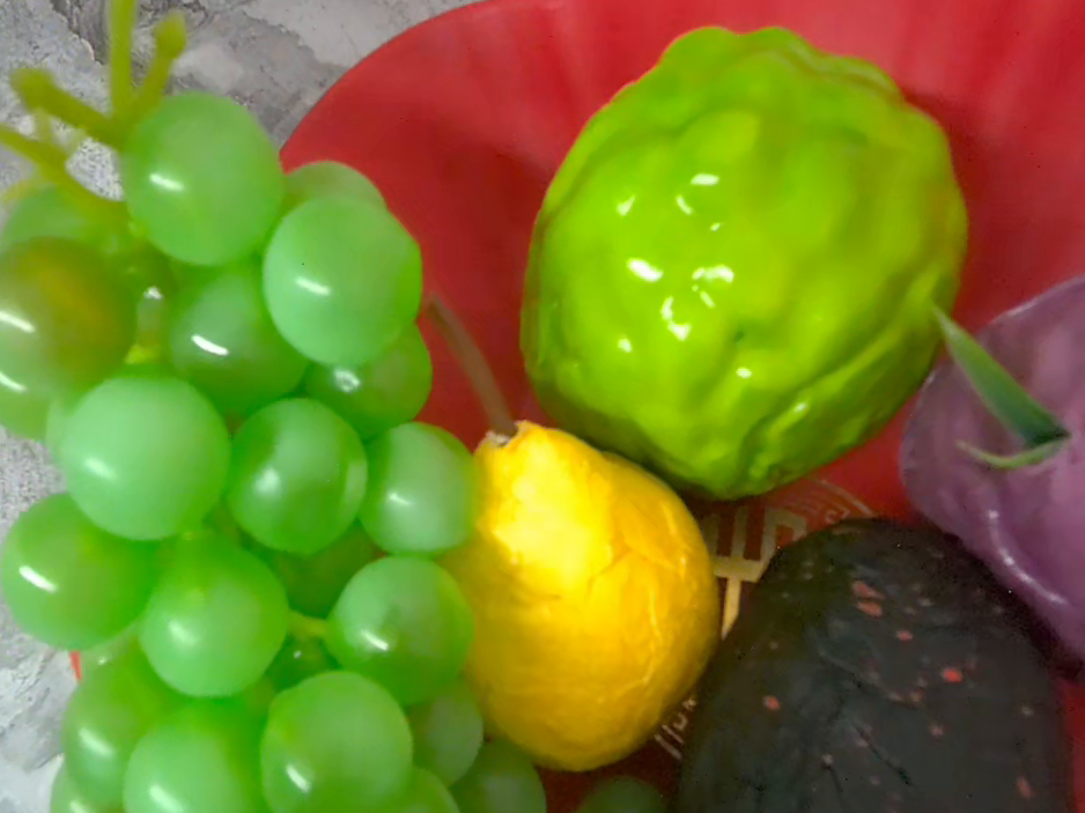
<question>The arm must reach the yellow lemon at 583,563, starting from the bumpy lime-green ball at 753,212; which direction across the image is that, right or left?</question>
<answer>left</answer>
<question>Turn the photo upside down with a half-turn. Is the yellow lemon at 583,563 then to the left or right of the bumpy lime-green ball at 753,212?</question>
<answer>right</answer>
